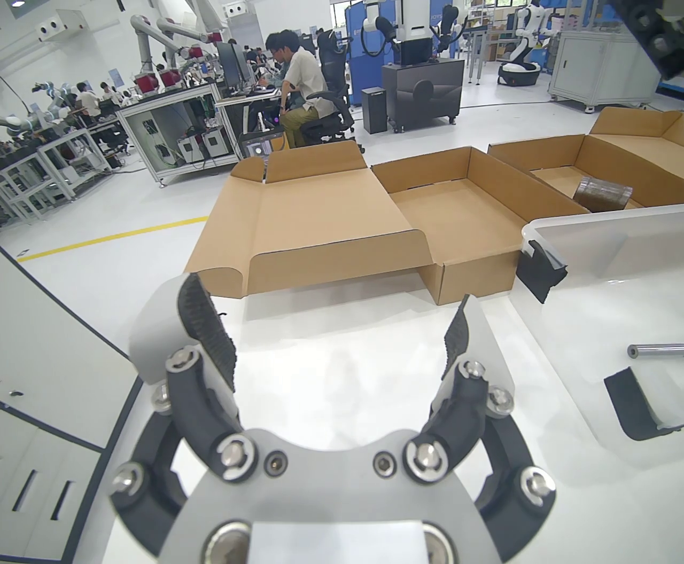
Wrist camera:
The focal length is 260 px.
What's the depth to pixel (63, 269)?
[1] 4 ft
[2] 7 ft
[2]

I need the actual distance from pixel (222, 62) to pixel (284, 418), not the on-screen one.
[1] 20 ft
[2] 10 ft
[2]

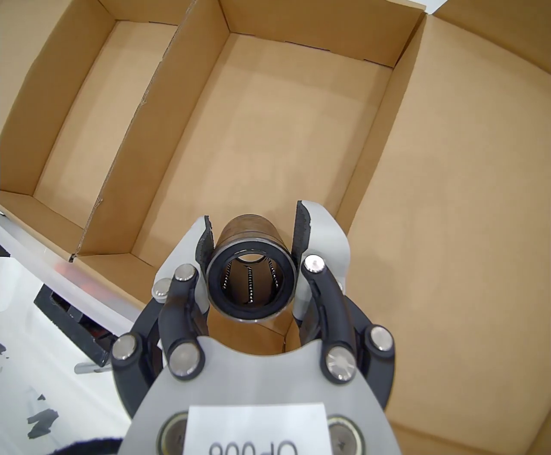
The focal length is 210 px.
I need the actual distance from pixel (152, 245) to pixel (406, 116), not the on-screen one. Report lengths in feet. Round it.
1 ft

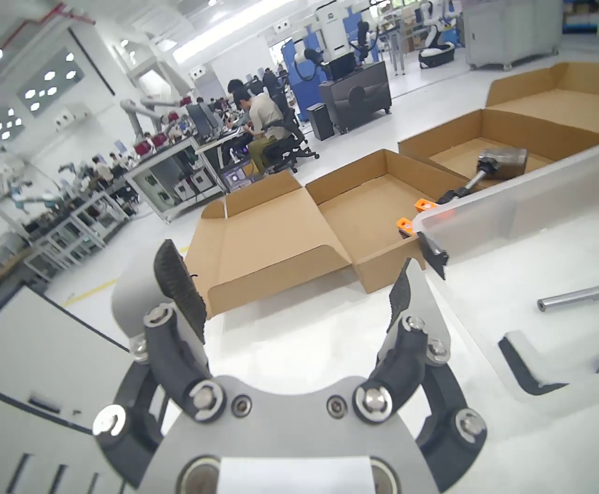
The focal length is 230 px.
I need the actual distance from pixel (70, 225) to pixel (317, 354), not the on-screen one.
[1] 41 ft
[2] 63 ft
[3] 17 ft
[4] 27 ft
[3]

